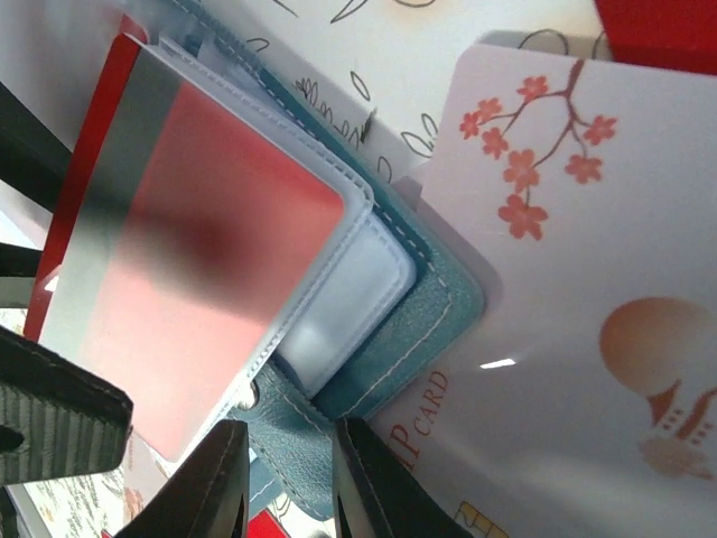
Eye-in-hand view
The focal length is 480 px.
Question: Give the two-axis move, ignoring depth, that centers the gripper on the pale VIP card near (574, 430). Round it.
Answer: right 4 centimetres, then up 2 centimetres

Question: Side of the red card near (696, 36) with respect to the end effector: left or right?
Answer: right

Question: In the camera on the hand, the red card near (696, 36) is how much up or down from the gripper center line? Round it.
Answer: up 7 centimetres

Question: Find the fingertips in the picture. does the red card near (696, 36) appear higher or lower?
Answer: higher

